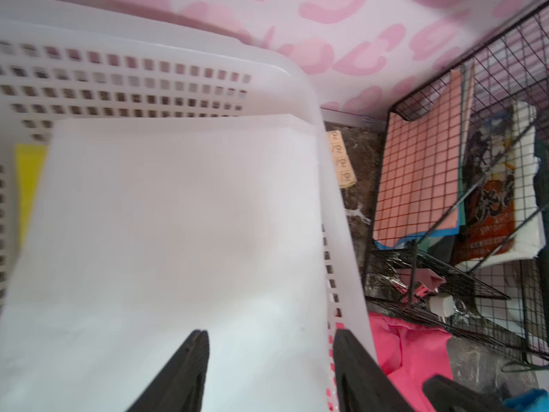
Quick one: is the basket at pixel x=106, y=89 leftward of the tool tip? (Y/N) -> Y
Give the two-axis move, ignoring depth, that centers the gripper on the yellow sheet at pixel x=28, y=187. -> 18.4 centimeters left and 2.0 centimeters up
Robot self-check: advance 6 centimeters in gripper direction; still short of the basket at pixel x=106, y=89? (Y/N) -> Y
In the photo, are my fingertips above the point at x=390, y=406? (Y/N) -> Y
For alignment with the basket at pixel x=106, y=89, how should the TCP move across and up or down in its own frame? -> 11.5 centimeters left and 8.2 centimeters up
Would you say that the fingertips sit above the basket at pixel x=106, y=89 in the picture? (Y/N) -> N
